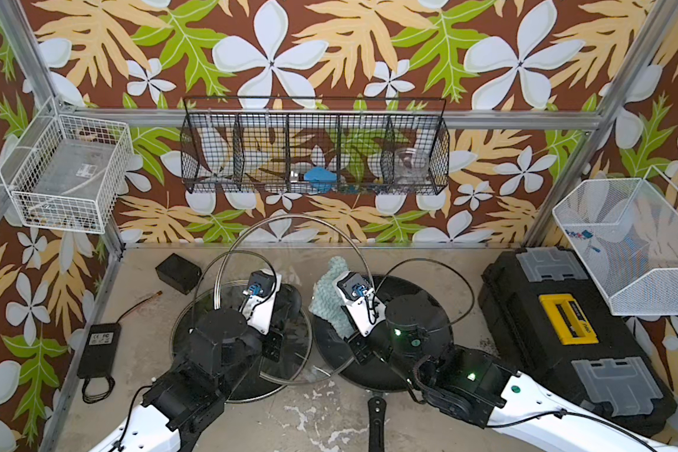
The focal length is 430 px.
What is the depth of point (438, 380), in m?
0.533
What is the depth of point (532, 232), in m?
1.221
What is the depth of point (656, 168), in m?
0.815
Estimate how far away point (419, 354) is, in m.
0.530
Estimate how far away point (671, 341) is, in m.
0.781
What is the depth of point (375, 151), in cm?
100.2
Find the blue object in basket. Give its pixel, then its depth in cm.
(322, 178), 95.2 cm
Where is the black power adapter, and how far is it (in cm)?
(100, 351), 100.1 cm
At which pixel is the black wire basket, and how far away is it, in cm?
(322, 147), 102.0 cm
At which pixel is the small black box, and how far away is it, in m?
(183, 277), 1.100 m
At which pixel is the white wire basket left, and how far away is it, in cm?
(68, 172), 87.1 cm
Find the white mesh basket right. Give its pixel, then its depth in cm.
(649, 251), 83.2 cm
